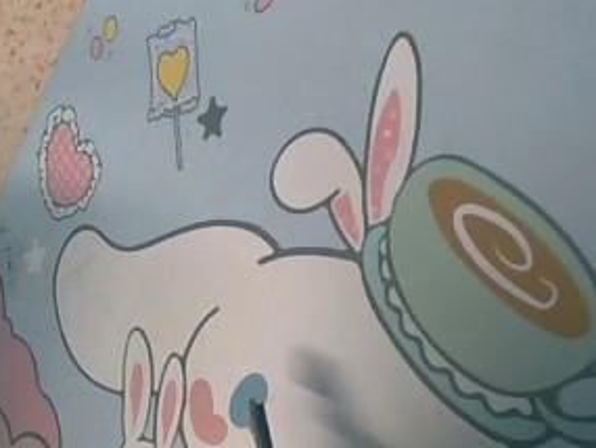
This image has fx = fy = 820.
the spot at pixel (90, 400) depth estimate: 13 centimeters
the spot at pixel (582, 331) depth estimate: 8 centimeters
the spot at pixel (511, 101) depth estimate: 9 centimeters
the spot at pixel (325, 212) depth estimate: 11 centimeters
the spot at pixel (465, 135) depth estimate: 9 centimeters
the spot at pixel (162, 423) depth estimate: 12 centimeters
